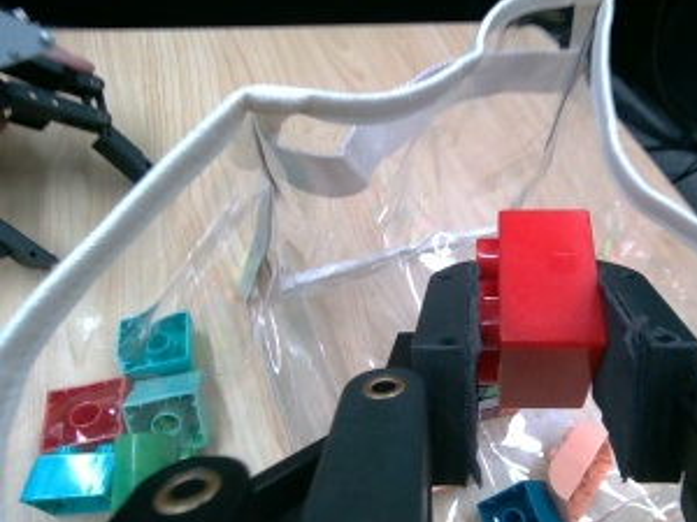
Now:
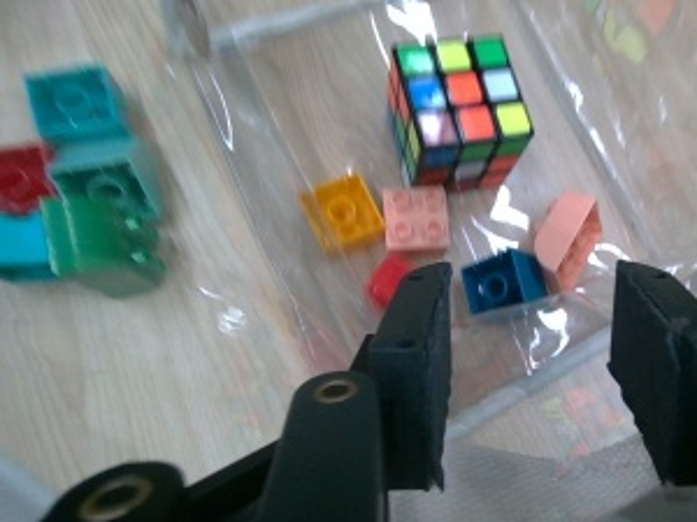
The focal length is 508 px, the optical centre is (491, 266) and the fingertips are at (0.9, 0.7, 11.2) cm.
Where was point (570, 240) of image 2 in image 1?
[583, 470]
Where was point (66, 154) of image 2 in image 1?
[139, 388]
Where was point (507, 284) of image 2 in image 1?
[524, 517]
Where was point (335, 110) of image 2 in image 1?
[371, 344]
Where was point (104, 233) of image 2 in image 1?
[162, 465]
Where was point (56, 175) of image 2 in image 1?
[128, 407]
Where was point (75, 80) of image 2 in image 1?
[162, 324]
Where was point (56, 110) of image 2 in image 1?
[140, 350]
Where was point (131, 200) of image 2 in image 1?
[185, 430]
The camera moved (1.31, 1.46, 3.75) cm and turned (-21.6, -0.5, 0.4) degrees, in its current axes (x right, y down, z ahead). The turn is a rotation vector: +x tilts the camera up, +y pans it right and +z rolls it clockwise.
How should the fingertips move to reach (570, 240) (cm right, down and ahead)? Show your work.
In image 1: (583, 470)
Lens distortion: small
Without the rotation = (583, 470) rotated by (21.6, 0.5, -0.4) degrees = (582, 268)
Parallax in y = 268 - 240 = 28 px
Pixels from centre = 268 - 266 = 2 px
Depth = (focal length * move down - pixels from centre * move ahead) / parallax = (508 * 1.46 - 2 * 3.75) / 28 = (741.68 - 7.5) / 28 = 734.18 / 28 = 26.2 cm
Right of the camera = (x - centre x) * depth / focal length = (570 - 491) * 26.2 / 508 = 4.1 cm
Down from the camera = (y - centre y) * depth / focal length = (240 - 266) * 26.2 / 508 = -1.3 cm
Offset = (right, down, depth) - fingertips = (4.1, -1.3, 26.2) - (0.9, 0.7, 11.2) = (3.2, -2.0, 15.0) cm
Between the fingers? no
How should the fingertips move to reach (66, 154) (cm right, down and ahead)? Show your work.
In image 1: (139, 388)
Lens distortion: small
Without the rotation = (139, 388) rotated by (21.6, 0.5, -0.4) degrees = (152, 196)
Parallax in x = 152 - 66 = 86 px
Pixels from centre = 152 - 491 = -339 px
Depth = (focal length * move right - pixels from centre * move ahead) / parallax = (508 * 1.31 - (-339) * 3.75) / 86 = (665.48 - (-1271.25)) / 86 = 1936.73 / 86 = 22.5 cm
Right of the camera: about -19.1 cm
Down from the camera: about -5.1 cm
Offset = (right, down, depth) - fingertips = (-19.1, -5.1, 22.5) - (0.9, 0.7, 11.2) = (-20.0, -5.8, 11.3) cm
Between the fingers? no
